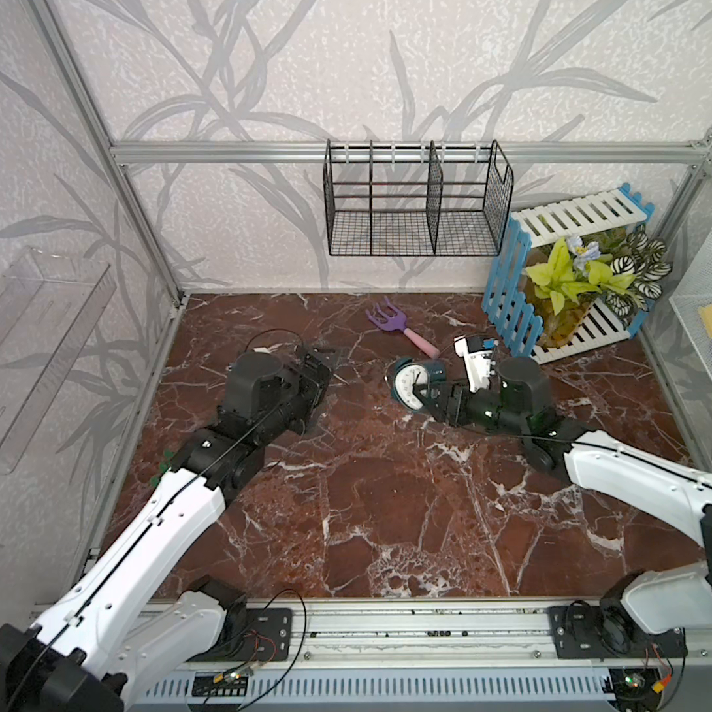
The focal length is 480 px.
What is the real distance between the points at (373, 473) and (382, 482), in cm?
2.7
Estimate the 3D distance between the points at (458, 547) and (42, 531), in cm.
70.4
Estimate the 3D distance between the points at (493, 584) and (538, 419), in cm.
33.3
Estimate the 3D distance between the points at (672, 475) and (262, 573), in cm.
64.7
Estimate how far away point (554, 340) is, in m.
1.10
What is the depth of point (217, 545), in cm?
84.6
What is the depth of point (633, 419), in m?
1.00
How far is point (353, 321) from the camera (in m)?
1.18
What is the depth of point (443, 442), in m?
0.97
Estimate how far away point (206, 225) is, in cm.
111.5
